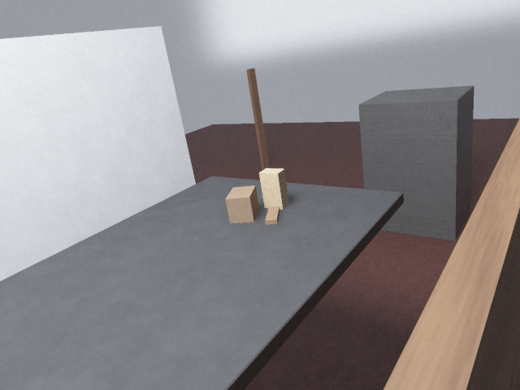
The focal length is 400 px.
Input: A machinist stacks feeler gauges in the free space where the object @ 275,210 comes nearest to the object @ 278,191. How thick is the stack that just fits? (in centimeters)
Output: 0.7
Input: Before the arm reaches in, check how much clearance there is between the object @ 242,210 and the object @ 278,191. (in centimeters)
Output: 1.3
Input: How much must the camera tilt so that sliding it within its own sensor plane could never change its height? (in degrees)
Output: 70
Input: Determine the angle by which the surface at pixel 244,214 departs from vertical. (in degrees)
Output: 0
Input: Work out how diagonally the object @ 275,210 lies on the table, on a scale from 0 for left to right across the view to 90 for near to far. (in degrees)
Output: 83
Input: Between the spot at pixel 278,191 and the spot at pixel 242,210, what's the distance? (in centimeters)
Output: 10.4
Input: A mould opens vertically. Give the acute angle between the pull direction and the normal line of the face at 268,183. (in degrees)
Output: 90
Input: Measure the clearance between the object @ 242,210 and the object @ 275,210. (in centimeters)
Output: 2.8
